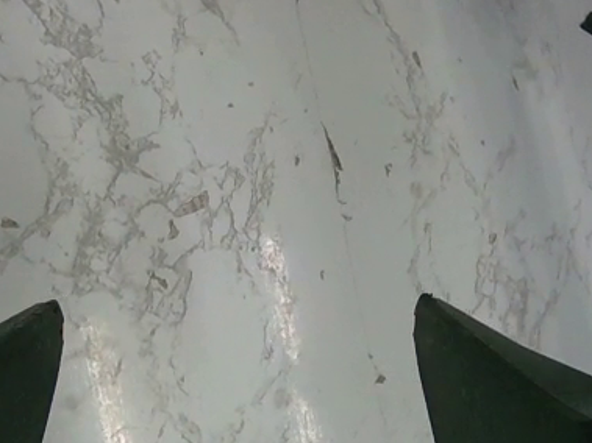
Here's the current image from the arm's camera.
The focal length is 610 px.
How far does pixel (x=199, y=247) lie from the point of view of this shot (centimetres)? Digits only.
36.4

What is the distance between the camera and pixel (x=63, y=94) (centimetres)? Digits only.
32.5

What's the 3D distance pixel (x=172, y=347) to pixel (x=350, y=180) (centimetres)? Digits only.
17.8

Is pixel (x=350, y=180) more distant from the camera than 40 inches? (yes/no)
No

